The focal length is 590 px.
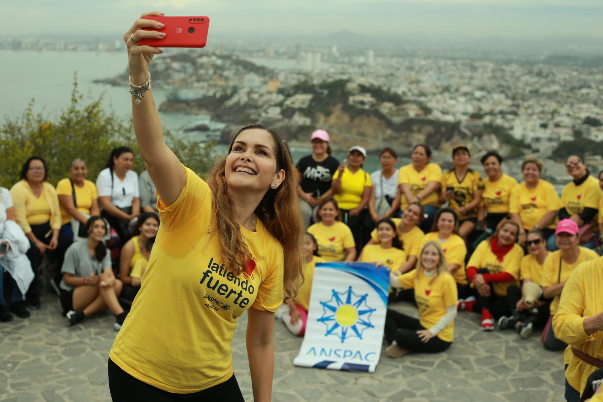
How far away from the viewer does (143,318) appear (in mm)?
2094

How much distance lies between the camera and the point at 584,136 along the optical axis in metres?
11.4

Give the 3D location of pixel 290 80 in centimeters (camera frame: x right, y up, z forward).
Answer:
(-39, 444, 2164)

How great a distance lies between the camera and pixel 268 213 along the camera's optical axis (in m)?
2.44

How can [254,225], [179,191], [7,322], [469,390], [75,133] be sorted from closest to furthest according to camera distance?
[179,191], [254,225], [469,390], [7,322], [75,133]

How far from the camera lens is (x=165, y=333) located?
2076 millimetres

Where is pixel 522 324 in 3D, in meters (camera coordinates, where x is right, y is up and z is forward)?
(2.39, -1.34, 6.38)

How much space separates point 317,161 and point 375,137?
554 centimetres

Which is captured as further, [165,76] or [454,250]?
[165,76]

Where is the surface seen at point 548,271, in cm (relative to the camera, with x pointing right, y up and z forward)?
(254, -72, 607)

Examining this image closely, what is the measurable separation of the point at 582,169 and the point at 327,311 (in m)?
3.60

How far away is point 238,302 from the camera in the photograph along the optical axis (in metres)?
2.15

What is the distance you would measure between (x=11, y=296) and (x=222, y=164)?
5.44 m

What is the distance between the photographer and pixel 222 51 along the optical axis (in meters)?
24.5

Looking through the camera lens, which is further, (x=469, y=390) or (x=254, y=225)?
(x=469, y=390)

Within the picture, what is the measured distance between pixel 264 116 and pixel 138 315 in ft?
43.4

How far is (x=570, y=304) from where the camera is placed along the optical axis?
12.1ft

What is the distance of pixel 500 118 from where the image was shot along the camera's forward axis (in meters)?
14.3

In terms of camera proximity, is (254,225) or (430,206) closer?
(254,225)

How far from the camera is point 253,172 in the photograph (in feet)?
7.08

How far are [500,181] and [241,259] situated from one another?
6.35 meters

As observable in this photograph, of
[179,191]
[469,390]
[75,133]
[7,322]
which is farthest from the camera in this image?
[75,133]

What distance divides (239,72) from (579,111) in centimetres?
1124
